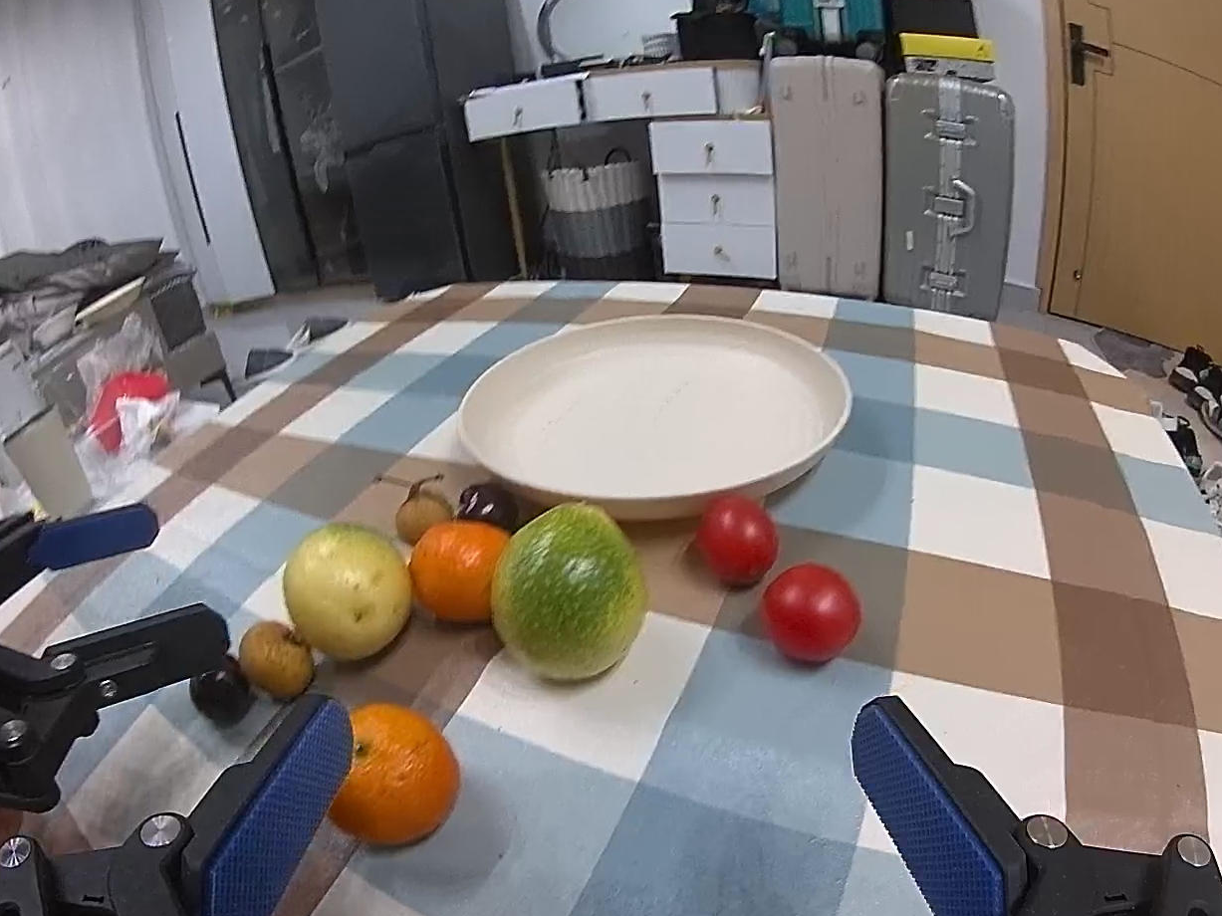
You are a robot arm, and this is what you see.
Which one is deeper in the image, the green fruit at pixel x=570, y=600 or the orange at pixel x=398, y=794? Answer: The green fruit sits farther back.
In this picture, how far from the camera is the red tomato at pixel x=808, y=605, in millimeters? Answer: Close to 196 millimeters.
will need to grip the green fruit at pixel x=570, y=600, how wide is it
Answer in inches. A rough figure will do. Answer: Close to 2 inches.
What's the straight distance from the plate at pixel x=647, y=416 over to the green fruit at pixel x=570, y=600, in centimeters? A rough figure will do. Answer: It comes to 19 centimeters.
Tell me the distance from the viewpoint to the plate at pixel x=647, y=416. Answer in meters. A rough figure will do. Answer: About 0.35 meters from the camera.
